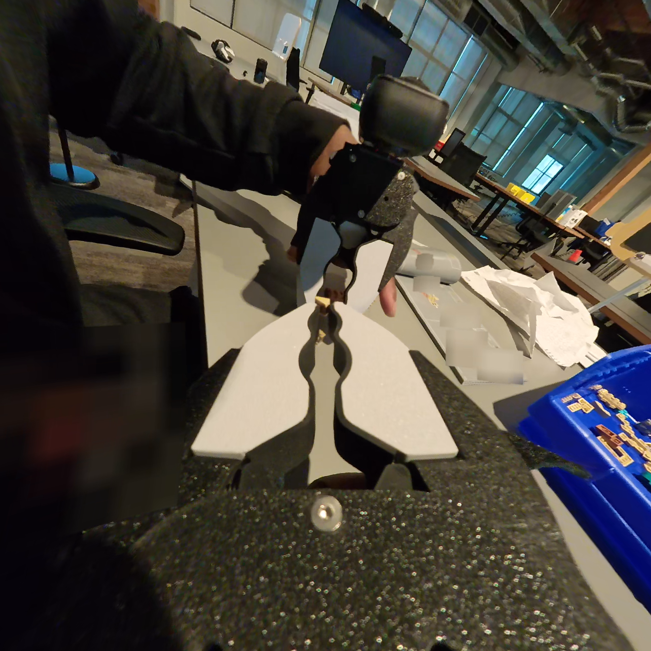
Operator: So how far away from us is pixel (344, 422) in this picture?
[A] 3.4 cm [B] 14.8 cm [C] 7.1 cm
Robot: C
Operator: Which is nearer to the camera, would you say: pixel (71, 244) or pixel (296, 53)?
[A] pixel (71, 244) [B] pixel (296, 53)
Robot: A
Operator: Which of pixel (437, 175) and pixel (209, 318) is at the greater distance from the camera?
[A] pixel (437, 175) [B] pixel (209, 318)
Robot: A
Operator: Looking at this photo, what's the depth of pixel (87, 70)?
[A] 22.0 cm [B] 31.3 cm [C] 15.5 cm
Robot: A
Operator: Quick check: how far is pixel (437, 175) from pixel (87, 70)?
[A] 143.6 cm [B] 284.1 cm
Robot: B
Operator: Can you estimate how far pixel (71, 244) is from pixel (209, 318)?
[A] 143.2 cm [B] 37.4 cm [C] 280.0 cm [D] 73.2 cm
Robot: A
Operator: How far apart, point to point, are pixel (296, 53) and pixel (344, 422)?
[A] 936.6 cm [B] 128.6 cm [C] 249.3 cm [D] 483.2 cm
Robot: D
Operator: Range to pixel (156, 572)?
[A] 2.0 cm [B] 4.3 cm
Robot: B
